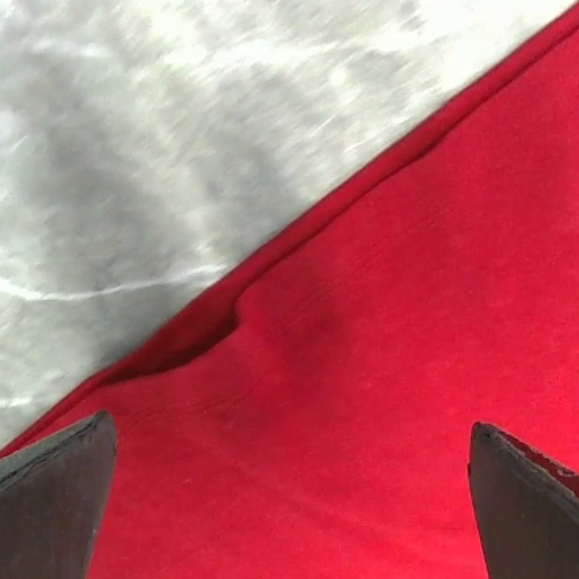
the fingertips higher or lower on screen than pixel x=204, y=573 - higher
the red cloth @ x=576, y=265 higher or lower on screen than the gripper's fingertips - higher
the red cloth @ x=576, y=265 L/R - right
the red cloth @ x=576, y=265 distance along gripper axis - 10.4 centimetres
